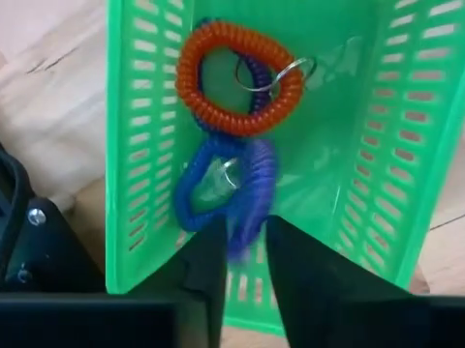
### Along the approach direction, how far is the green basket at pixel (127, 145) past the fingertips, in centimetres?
1.8 cm

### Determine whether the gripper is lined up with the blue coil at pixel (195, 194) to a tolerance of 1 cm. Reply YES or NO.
NO

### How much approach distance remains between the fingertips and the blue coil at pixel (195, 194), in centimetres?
5.8 cm

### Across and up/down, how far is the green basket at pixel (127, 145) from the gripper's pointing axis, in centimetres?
Left 4.3 cm, then up 2.6 cm

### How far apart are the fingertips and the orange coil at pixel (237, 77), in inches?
3.0 in

